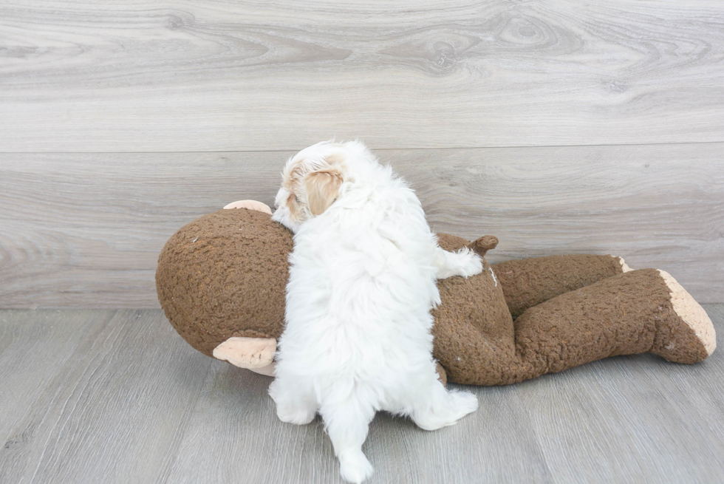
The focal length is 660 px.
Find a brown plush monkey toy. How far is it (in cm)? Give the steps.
Position in the image: (470, 311)
Edges: (156, 280), (714, 333)
Size in the image = √((714 − 156)² + (333 − 280)²) = 561 px
Real size ≈ 58.0 cm
Distance from the camera = focal length × real size ÷ size in the image = 660 × 58.0 ÷ 561 = 68.2 cm
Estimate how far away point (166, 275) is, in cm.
64.0
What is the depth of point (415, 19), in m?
0.726
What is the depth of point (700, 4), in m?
0.723
